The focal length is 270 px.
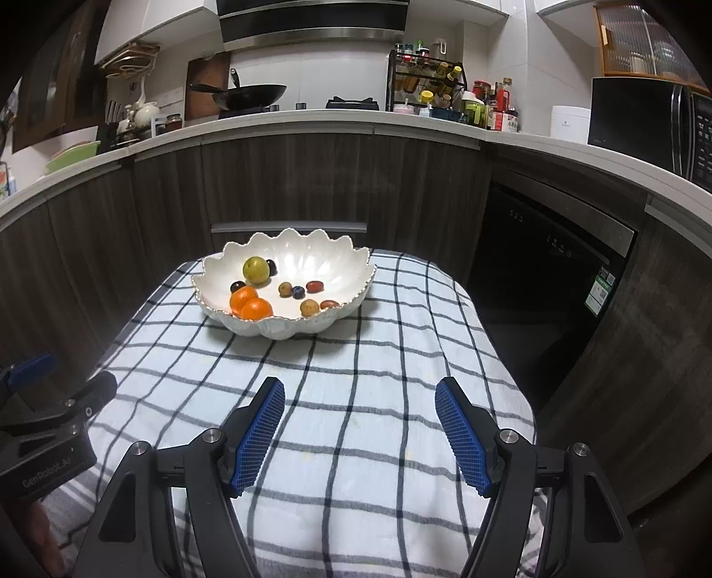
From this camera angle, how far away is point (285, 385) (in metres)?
0.300

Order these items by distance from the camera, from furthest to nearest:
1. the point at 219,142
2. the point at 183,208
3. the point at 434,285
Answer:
the point at 183,208, the point at 219,142, the point at 434,285

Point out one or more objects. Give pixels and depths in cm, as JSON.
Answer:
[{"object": "cabinets", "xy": [289, 178], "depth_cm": 80.3}]

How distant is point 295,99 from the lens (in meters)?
1.044

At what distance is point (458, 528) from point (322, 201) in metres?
0.900

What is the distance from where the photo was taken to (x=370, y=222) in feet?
2.962

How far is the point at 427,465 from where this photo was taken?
220 millimetres

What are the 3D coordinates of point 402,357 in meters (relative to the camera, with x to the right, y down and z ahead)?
(0.053, 0.064, 0.341)

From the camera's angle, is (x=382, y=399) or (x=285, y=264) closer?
(x=382, y=399)

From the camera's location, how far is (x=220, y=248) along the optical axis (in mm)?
939

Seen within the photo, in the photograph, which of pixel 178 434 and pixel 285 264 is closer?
pixel 178 434

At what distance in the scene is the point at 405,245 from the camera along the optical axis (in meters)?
0.954

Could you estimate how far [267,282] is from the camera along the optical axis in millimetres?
464

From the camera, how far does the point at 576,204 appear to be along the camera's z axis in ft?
1.283

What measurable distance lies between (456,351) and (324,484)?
0.236 m

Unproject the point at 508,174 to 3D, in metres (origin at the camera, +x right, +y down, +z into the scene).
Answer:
(0.433, -0.385, 0.648)

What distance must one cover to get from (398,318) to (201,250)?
0.895 metres

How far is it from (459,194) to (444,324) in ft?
2.087
